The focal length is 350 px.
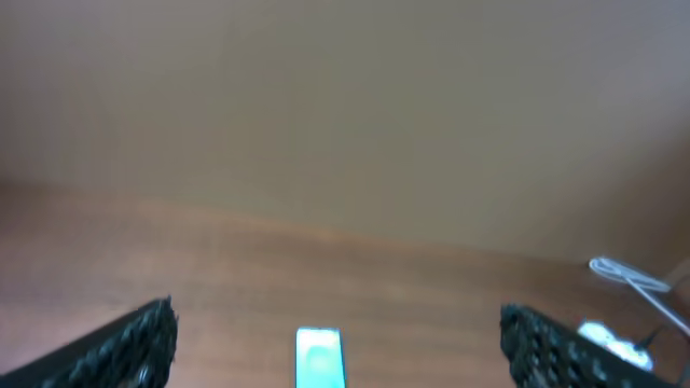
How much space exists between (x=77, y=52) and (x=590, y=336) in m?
1.023

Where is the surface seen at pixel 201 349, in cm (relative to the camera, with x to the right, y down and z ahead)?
(-19.9, 21.3, 47.8)

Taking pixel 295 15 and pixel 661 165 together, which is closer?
pixel 295 15

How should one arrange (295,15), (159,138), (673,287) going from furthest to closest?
(673,287)
(159,138)
(295,15)

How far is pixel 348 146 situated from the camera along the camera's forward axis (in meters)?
0.671

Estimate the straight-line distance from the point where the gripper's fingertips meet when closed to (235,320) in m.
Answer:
0.487

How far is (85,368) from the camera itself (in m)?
0.064

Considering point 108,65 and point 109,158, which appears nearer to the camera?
point 108,65

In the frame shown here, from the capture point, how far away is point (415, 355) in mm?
549

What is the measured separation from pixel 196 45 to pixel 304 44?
0.563 feet

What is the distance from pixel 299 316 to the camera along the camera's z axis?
1.834 feet

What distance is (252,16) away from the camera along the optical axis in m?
0.537

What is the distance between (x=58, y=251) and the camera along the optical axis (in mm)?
555

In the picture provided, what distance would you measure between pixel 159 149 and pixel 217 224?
17.8cm

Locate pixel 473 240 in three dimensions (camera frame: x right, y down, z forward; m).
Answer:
(0.304, 0.109, 0.829)

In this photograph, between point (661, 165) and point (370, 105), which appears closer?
point (370, 105)

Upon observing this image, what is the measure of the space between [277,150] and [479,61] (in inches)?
15.46

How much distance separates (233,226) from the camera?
0.697 meters

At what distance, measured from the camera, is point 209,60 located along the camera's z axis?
0.569m

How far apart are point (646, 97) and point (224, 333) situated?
84.7cm

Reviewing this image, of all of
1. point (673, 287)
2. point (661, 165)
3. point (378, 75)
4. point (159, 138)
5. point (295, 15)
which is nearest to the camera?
point (295, 15)

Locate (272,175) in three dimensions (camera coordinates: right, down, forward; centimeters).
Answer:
(-14.6, -4.0, 69.8)

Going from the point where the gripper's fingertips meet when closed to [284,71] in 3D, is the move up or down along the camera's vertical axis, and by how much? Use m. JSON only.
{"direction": "up", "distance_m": 0.241}

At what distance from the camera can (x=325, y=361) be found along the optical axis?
50.0 centimetres

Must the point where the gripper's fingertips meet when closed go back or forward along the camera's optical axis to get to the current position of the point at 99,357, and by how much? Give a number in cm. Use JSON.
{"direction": "back", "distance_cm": 2.9}

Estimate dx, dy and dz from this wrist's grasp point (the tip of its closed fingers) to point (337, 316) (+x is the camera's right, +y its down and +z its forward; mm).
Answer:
(-12, 166, 481)

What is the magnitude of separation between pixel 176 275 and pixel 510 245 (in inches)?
28.83
